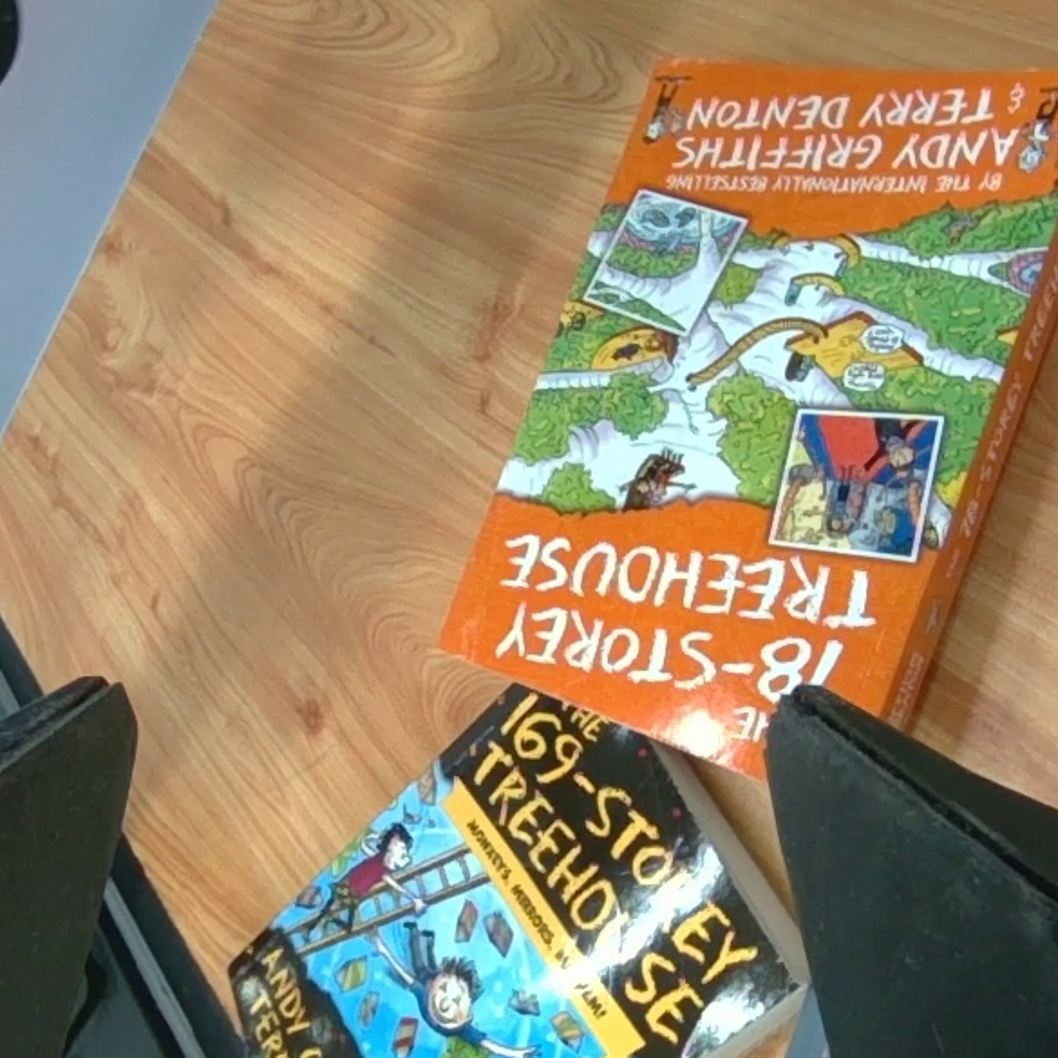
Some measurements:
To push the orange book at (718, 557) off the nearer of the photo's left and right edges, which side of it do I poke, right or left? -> left
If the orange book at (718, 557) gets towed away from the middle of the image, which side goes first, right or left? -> right
